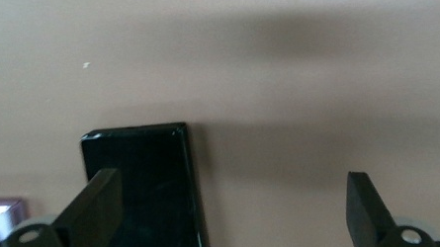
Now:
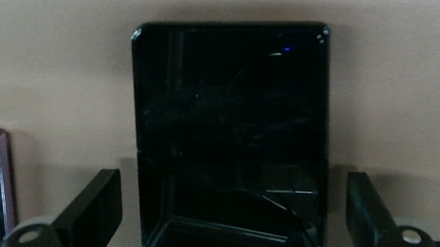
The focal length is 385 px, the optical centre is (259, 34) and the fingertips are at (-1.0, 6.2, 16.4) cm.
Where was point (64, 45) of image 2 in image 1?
[48, 149]
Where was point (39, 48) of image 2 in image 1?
[34, 152]
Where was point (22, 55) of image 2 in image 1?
[26, 156]
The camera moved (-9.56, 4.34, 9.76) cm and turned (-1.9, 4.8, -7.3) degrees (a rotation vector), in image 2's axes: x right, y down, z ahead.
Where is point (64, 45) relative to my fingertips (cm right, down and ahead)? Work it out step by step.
Match in image 1: (48, 149)
Lens distortion: small
With the camera's turn undone = (48, 149) rotated by (1.9, -4.8, 7.3) degrees = (-7, 110)
Disparity in x = -7 - 64 = -71 px
Pixels from centre = -7 - 259 = -266 px
Depth = (focal length × move right - pixels from centre × move ahead) / disparity = (385 × (-9.56) - (-266) × 9.76) / (-71) = (-3680.6 - (-2596.16)) / (-71) = -1084.44 / (-71) = 15.3 cm
Right of the camera = (x - centre x) × depth / focal length = (64 - 259) × 15.3 / 385 = -7.7 cm
Down from the camera = (y - centre y) × depth / focal length = (45 - 34) × 15.3 / 385 = 0.4 cm
Offset = (right, down, depth) - fingertips = (-7.7, 0.4, 15.3) - (-1.0, 6.2, 16.4) = (-6.7, -5.8, -1.1) cm
Is that point where the fingertips would close? no
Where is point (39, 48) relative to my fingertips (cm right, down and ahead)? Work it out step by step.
Match in image 1: (34, 152)
Lens distortion: small
With the camera's turn undone = (34, 152) rotated by (1.9, -4.8, 7.3) degrees = (-23, 112)
Disparity in y = 112 - 48 = 64 px
Pixels from centre = 112 - 34 = 78 px
Depth = (focal length × move down - pixels from centre × move ahead) / disparity = (385 × 4.34 - 78 × 9.76) / 64 = (1670.9 - 761.28) / 64 = 909.62 / 64 = 14.2 cm
Right of the camera = (x - centre x) × depth / focal length = (39 - 259) × 14.2 / 385 = -8.1 cm
Down from the camera = (y - centre y) × depth / focal length = (48 - 34) × 14.2 / 385 = 0.5 cm
Offset = (right, down, depth) - fingertips = (-8.1, 0.5, 14.2) - (-1.0, 6.2, 16.4) = (-7.1, -5.7, -2.2) cm
Is that point where the fingertips would close? no
